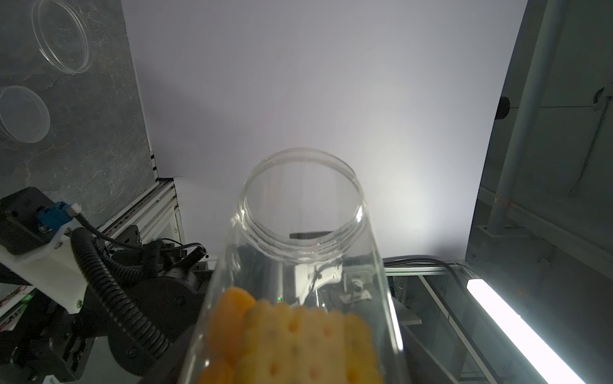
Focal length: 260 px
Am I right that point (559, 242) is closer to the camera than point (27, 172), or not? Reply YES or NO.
NO
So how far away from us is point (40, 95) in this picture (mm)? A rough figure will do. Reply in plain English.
The depth of point (40, 95) is 323 mm.
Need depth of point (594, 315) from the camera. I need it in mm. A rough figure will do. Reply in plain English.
The z-distance from the camera to point (594, 315) is 2211 mm.
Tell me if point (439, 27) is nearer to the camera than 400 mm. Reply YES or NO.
NO
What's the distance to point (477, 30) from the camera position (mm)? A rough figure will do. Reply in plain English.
From where the picture was taken, point (477, 30) is about 656 mm away.
